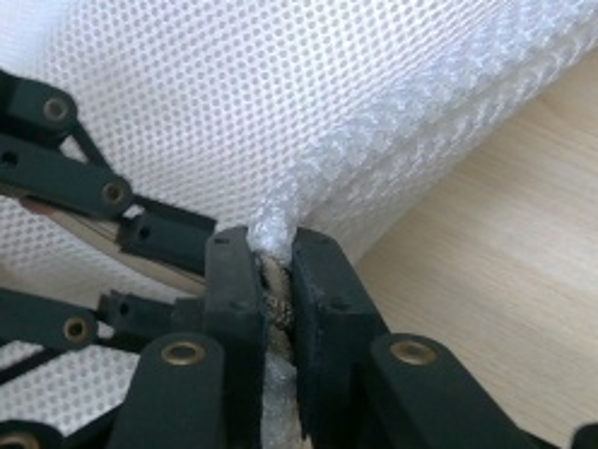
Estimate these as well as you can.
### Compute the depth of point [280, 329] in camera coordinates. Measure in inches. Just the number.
3.6

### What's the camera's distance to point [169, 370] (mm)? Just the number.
64

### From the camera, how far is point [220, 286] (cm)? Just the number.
8.2

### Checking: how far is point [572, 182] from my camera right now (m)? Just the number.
0.177

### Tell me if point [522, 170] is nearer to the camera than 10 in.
Yes.

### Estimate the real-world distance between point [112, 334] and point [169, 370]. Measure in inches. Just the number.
2.3

